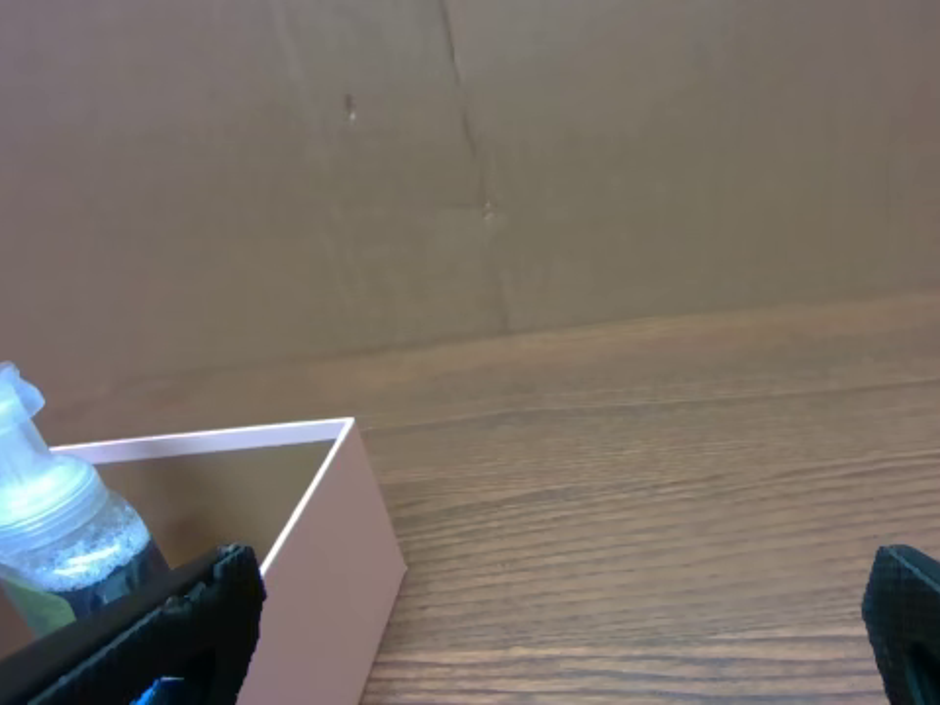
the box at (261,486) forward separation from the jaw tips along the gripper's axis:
20.9 cm.
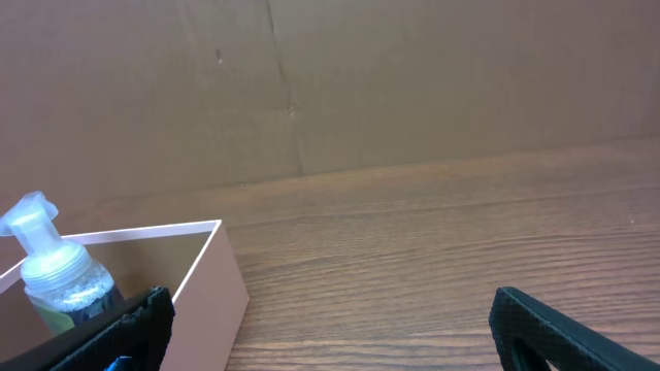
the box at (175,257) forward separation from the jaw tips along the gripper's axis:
20.9 cm.
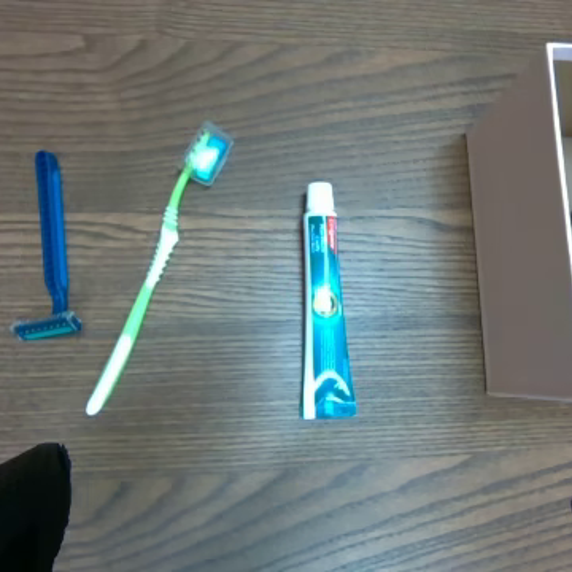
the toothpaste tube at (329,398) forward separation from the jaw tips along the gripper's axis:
17.8 cm.
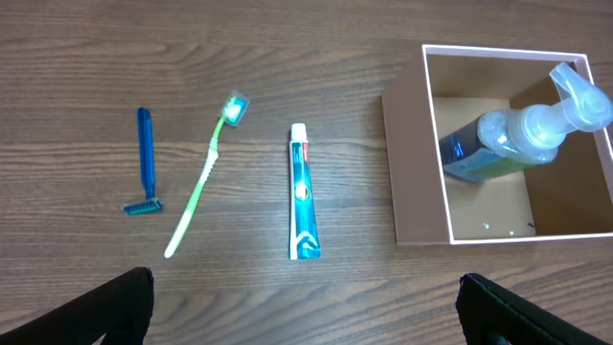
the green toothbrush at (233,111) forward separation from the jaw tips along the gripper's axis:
26.8 cm.
